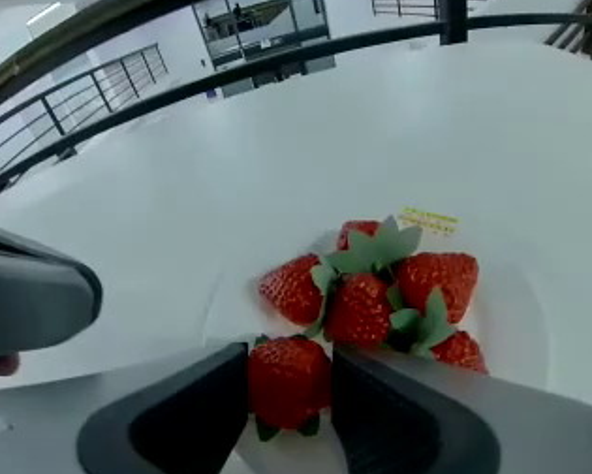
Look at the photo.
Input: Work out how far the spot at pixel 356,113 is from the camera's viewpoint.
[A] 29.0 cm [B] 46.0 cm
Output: [A]
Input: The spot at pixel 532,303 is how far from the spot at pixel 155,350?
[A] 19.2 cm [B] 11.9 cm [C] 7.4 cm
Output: [A]
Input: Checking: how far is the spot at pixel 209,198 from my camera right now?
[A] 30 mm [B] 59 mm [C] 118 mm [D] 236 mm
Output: [D]
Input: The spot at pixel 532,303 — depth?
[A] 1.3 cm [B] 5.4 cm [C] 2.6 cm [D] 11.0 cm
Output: [D]
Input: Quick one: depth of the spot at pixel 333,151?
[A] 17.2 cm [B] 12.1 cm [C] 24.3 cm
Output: [C]
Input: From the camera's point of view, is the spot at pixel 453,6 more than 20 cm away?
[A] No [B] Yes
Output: [B]
